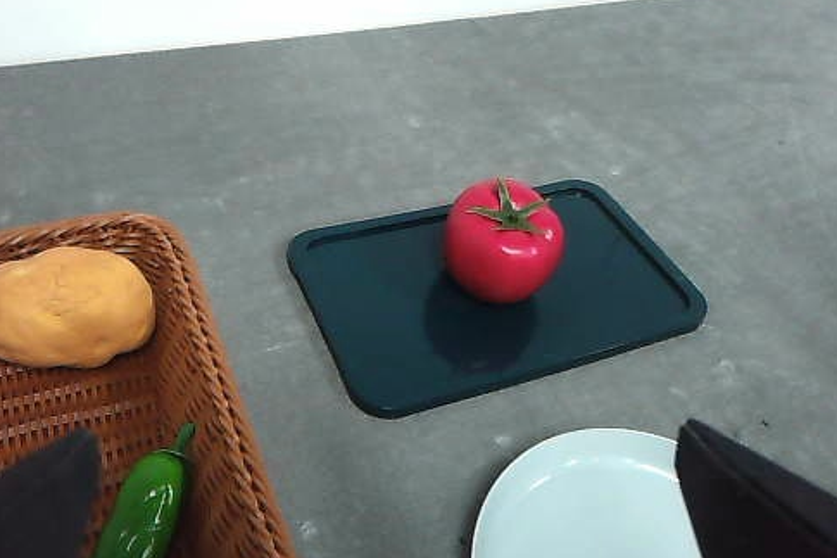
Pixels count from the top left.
**Suppose a gust pushed the tomato seen at x=503, y=237 rightward in the camera's view. Would that bring it nearer to the green pepper seen at x=132, y=551 side to side?
A: no B: yes**
A

**Coming at the tomato seen at x=503, y=237 from the side opposite the gripper: is that from the right or left in the image?
A: left B: right**
B

**If this photo were flipped upside down, would the tomato seen at x=503, y=237 appear above the green pepper seen at x=132, y=551?
A: no B: yes**
A

**If you rotated this photo by 180 degrees, would the tomato seen at x=503, y=237 be the higher of the two, compared with the green pepper seen at x=132, y=551?
A: yes B: no**
B

